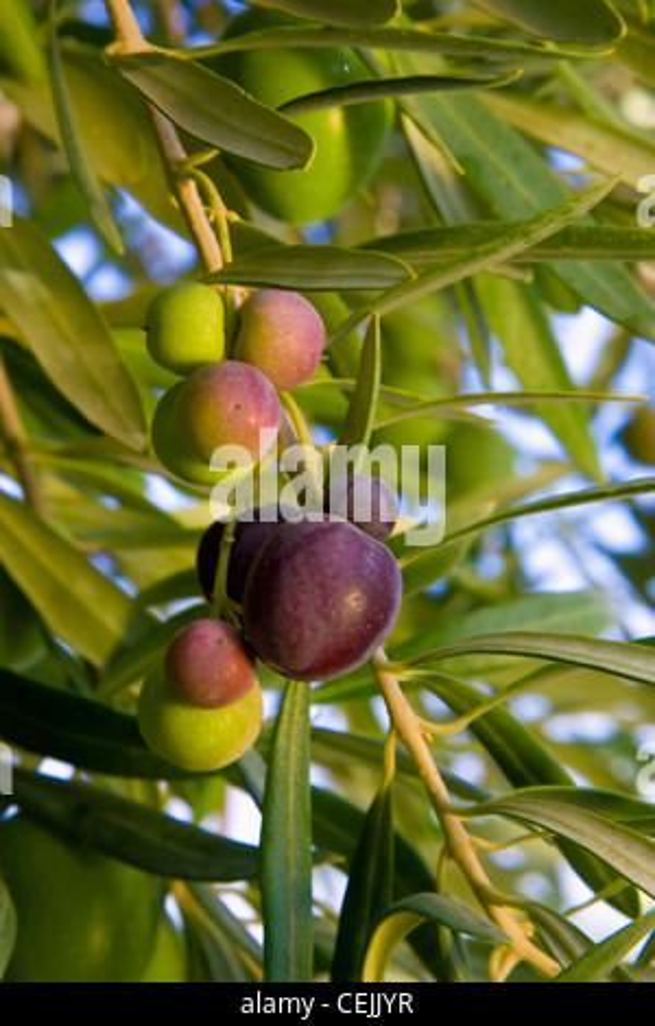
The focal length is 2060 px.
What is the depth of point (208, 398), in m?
0.320
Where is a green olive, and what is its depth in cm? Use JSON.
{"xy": [197, 725], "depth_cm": 32.6}
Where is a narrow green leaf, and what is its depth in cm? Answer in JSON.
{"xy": [289, 843], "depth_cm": 34.2}
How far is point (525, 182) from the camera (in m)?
0.448
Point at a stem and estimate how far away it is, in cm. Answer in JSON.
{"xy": [453, 824], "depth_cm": 35.4}
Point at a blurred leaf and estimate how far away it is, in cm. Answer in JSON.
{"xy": [378, 44], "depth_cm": 36.1}
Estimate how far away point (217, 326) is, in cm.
33.8
